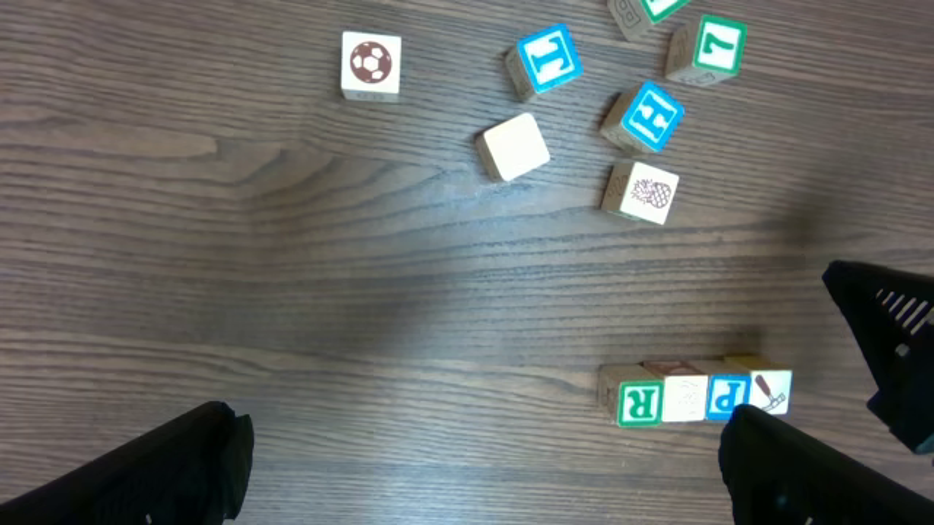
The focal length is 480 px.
Looking at the image, the patterned cube near (x=543, y=60) is positioned relative to the plain pale cube near (x=511, y=143) in this vertical direction: up.
The sideways direction that takes the gripper away from the plain pale cube near (x=511, y=143) is left.
The gripper is, relative to the patterned cube near (x=543, y=60) in this image, on the left.
